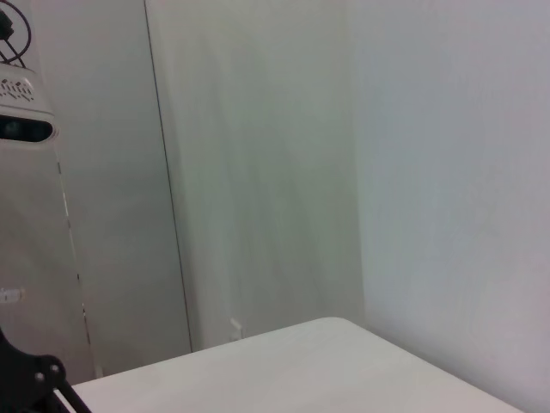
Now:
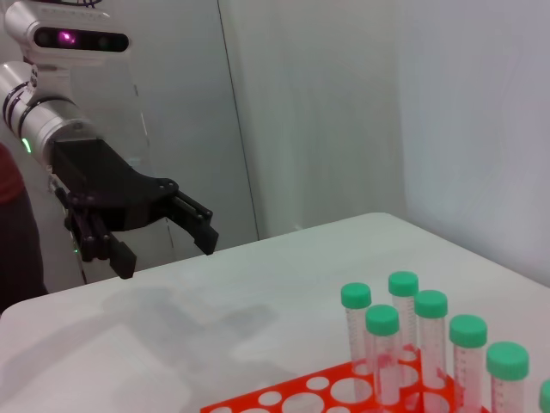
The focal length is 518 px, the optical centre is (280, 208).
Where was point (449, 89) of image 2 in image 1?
[418, 177]
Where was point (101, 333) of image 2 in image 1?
out of view
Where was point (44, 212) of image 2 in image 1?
out of view
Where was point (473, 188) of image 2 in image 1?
[453, 295]
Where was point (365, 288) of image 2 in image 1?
out of view
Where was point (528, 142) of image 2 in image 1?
[523, 242]
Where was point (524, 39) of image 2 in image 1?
[514, 120]
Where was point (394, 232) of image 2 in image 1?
[357, 347]
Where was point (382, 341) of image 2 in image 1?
out of view
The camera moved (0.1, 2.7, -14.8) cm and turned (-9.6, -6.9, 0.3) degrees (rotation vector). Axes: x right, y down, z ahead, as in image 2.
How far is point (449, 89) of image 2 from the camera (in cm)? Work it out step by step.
In image 1: (418, 177)
Lens distortion: small
With the camera's turn undone = (418, 177) rotated by (9.6, 6.9, -0.3) degrees = (492, 84)
Disparity in x = 492 − 449 = 43 px
Pixels from centre = 492 − 280 = 212 px
Depth = (focal length × move right − pixels from centre × move ahead) / disparity = (518 × 0.1 − 212 × (-14.8)) / 43 = (51.8 − (-3137.6)) / 43 = 3189.4 / 43 = 74.2 cm
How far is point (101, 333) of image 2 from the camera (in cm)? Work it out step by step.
In image 1: out of view, so can't triangulate
Estimated depth ≈ 62.2 cm
